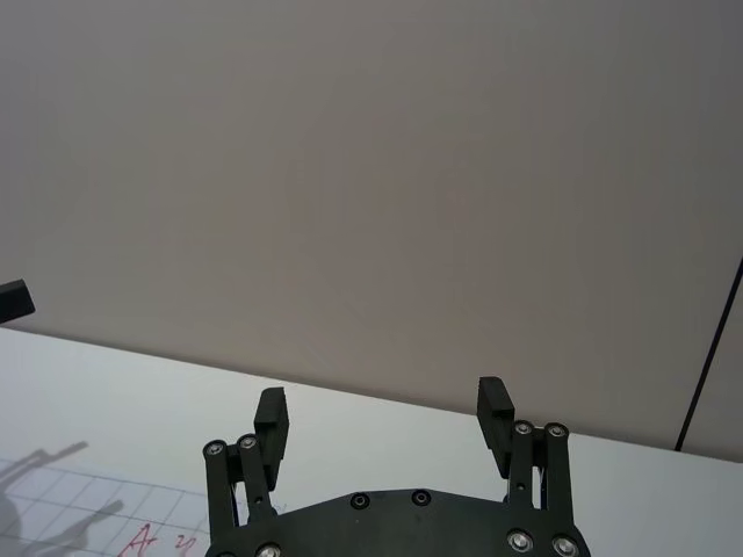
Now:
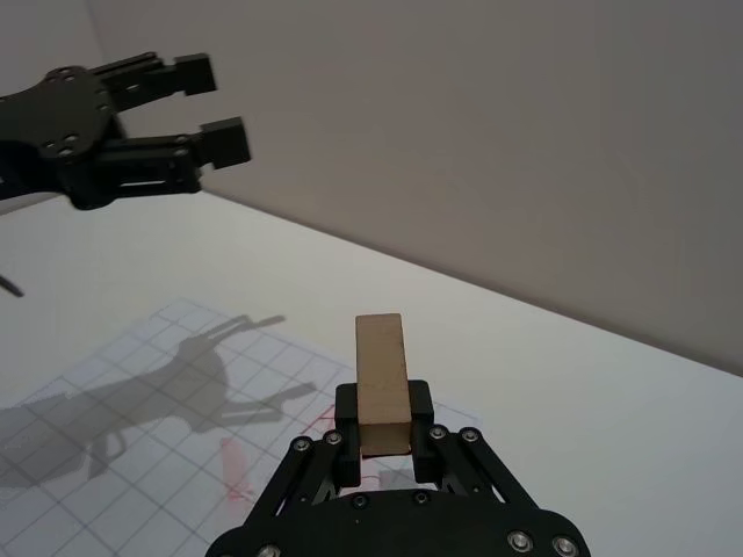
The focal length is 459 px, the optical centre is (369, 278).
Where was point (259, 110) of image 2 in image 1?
[51, 248]
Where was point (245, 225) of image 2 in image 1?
[39, 361]
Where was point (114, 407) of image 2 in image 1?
out of view
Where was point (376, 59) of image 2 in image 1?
[164, 208]
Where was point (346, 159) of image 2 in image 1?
[145, 288]
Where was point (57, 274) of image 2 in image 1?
out of view
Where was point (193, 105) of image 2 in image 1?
out of view
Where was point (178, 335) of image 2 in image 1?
out of view
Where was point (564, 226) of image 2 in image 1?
[333, 329]
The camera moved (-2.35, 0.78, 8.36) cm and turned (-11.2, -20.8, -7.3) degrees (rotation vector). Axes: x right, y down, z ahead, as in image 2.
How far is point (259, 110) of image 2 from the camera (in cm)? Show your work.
In image 1: (51, 248)
Lens distortion: small
Without the rotation = (51, 248) rotated by (11.2, 20.8, 7.3) degrees = (259, 141)
Shift in y = 141 - 110 = 31 px
Pixels from centre = 141 - 278 = -137 px
Depth = (focal length * move down - pixels from centre * move ahead) / shift = (459 * 0.78 - (-137) * 8.36) / 31 = (358.02 - (-1145.32)) / 31 = 1503.34 / 31 = 48.5 cm
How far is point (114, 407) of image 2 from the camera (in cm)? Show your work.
In image 1: out of view, so can't triangulate
Depth by eye ≈ 31.7 cm
